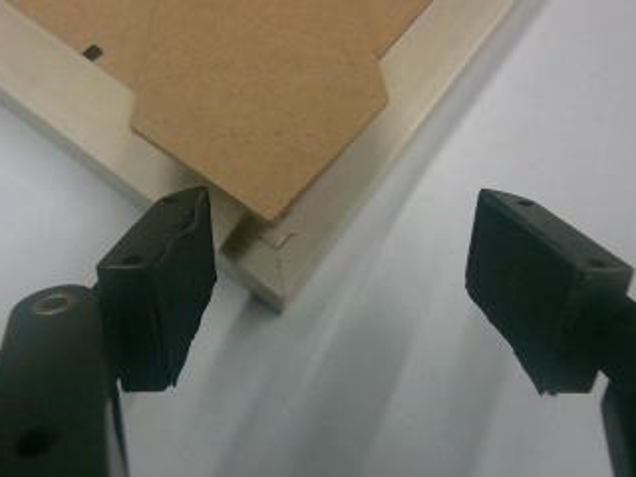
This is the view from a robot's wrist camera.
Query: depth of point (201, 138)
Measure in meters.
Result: 0.098 m.
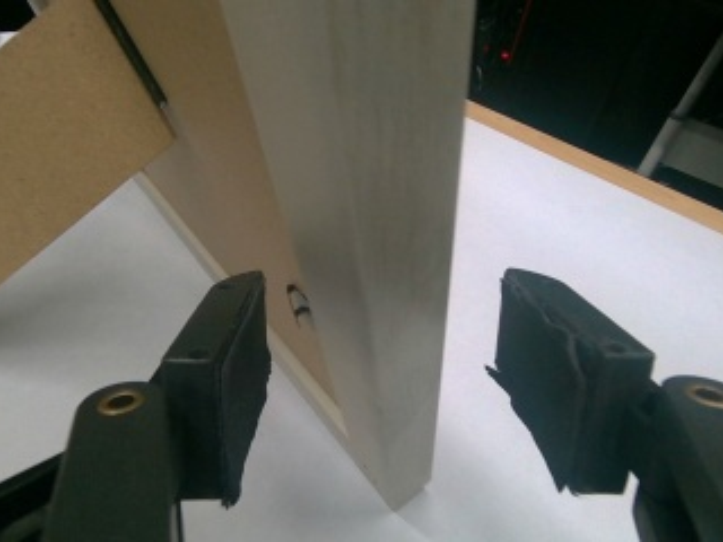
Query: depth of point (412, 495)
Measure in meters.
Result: 0.175 m.
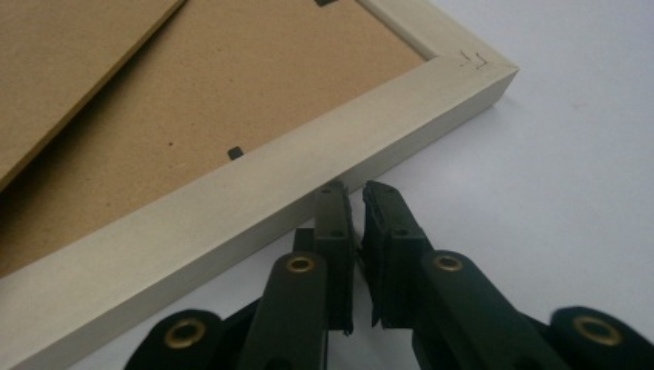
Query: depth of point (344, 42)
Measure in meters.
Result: 0.158 m.
